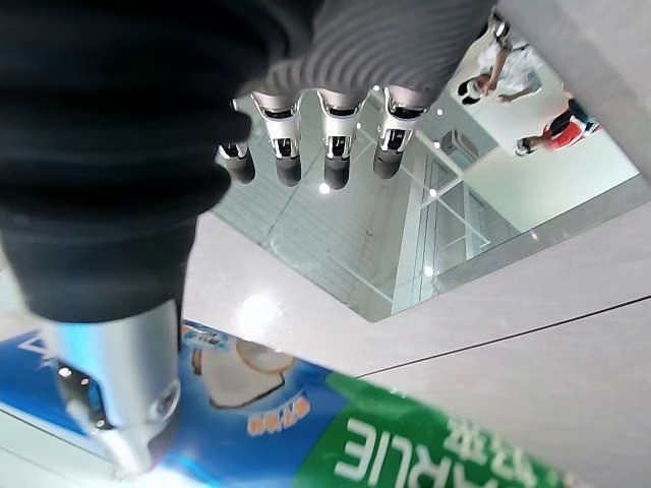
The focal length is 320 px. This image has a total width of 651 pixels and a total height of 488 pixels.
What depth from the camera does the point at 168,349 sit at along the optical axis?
97 mm

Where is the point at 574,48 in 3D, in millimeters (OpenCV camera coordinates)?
(322, -260, 391)

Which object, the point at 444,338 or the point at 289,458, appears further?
the point at 444,338

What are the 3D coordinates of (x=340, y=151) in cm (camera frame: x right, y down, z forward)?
(1.6, -6.1, 18.1)

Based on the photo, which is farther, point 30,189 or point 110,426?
point 110,426

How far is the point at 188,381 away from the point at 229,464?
0.122 ft

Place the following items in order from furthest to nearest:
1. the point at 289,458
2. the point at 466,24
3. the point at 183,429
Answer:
the point at 183,429 > the point at 289,458 > the point at 466,24

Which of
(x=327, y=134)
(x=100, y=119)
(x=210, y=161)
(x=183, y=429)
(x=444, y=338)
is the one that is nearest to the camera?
(x=100, y=119)

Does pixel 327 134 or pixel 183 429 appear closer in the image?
pixel 183 429

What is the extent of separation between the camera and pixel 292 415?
129 millimetres

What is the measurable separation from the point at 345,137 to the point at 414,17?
81mm

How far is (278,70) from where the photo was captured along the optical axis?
9.5cm

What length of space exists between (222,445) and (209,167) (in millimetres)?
105

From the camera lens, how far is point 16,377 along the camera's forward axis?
0.138 meters

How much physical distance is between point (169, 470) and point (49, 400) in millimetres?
60

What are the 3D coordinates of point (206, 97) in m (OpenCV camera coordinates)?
(-0.022, -0.034, 0.067)

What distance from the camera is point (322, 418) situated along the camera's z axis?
0.128 m

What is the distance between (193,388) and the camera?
13.8 centimetres

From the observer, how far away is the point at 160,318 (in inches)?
3.43

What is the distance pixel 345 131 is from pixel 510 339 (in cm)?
60.4

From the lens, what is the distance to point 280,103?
6.32 inches

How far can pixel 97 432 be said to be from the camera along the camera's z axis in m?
0.089

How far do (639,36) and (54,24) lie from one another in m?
0.565
